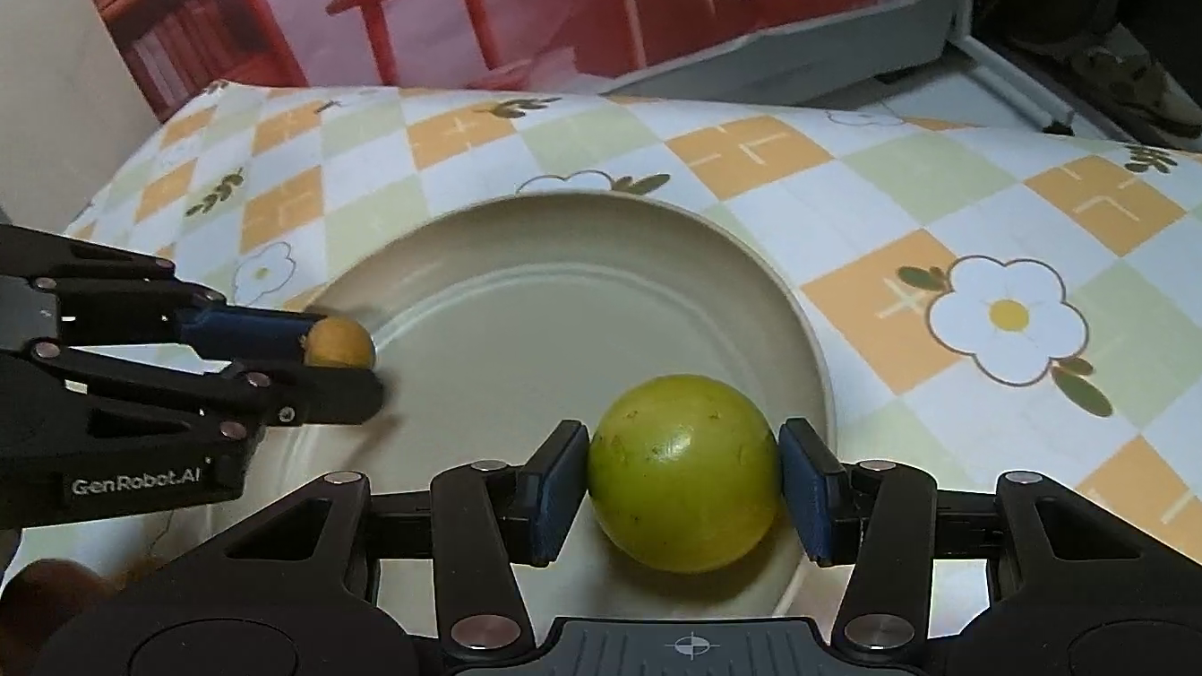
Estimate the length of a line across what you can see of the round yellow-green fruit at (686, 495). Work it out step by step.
True size ≈ 4.3 cm
Edges: (673, 374), (695, 575)
Size in pixels = sqrt((695 - 673)^2 + (575 - 374)^2) = 202 px
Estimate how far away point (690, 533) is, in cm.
12.6
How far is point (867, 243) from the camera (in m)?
0.238
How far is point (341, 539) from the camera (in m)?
0.070
